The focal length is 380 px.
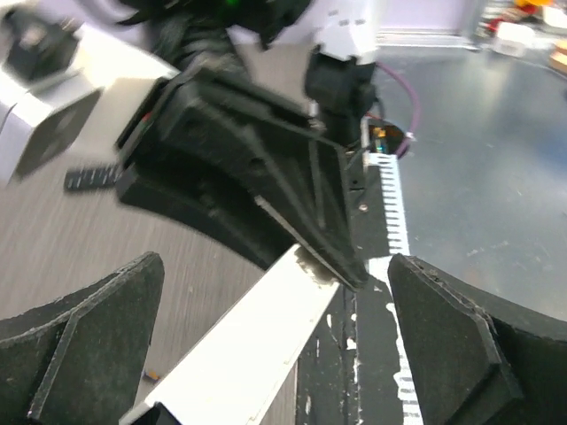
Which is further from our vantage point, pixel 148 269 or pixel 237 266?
pixel 237 266

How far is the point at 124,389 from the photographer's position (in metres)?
0.11

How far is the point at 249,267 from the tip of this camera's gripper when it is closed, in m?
0.32

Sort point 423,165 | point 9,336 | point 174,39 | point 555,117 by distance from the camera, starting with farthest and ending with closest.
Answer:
point 555,117
point 423,165
point 174,39
point 9,336

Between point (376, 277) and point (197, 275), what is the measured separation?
0.699ft

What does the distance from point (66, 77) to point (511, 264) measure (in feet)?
1.59

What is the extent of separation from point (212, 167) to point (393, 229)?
0.34 m

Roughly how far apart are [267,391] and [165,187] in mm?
105

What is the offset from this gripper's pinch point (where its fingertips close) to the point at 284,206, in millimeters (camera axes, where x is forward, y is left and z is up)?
(26, -1, 21)

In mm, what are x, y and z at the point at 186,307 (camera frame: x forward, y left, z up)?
(436, 110, -108)

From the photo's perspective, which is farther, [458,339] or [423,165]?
[423,165]

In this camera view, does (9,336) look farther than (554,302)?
No

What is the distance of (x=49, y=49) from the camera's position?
128mm

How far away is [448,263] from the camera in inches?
17.93

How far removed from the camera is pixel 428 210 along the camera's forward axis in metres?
0.50

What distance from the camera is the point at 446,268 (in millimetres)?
451

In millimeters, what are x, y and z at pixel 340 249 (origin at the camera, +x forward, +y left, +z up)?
(188, -28, -18)

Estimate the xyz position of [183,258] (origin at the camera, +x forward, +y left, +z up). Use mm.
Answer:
(473, 123, -56)

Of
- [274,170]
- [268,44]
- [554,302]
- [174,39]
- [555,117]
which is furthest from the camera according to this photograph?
[555,117]

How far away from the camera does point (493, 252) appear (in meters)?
0.46

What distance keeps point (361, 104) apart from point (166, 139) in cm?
35.7

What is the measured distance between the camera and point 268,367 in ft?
0.40

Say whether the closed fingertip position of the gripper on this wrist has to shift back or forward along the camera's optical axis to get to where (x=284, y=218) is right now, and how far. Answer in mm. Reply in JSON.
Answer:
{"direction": "forward", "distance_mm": 29}

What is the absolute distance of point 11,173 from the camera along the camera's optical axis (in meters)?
0.14

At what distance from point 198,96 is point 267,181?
0.149 feet

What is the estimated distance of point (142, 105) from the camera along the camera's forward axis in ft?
0.55

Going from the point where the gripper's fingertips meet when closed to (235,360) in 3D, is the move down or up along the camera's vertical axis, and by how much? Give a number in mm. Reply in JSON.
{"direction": "down", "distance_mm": 26}
